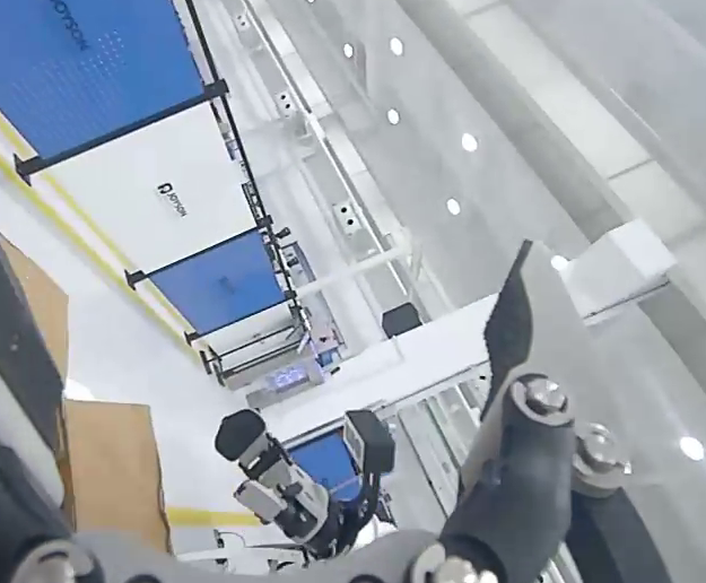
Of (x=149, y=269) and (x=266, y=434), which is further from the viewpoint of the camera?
(x=149, y=269)

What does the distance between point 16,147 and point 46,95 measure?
0.357 m

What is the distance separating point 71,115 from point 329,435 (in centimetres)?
528.6

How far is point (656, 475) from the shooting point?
729.2 cm

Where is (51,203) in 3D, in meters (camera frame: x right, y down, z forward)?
(-1.643, -0.466, 2.703)

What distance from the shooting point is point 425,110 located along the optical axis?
28.064ft

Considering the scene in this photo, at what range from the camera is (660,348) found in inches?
303.73

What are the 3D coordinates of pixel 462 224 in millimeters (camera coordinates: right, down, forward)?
(1721, -1083, 8902)

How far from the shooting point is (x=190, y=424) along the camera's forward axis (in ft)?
12.862

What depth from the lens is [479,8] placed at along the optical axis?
24.593ft

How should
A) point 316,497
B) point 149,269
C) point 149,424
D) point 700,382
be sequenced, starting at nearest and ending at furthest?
1. point 316,497
2. point 149,424
3. point 149,269
4. point 700,382

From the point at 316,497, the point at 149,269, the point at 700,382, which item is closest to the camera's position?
the point at 316,497

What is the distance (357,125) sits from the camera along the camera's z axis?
8900mm

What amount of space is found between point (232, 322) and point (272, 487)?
14.716 feet

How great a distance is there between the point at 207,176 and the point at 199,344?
7.239ft

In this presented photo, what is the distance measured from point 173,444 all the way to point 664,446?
249.45 inches

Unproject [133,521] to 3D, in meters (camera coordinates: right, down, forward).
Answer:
(-0.239, 0.254, 0.588)

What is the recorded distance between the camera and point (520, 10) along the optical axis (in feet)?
24.921

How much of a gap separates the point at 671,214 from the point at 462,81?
3315mm

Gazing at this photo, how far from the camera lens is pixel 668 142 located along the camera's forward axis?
7.094 m

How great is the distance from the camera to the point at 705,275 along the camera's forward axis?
22.069 ft
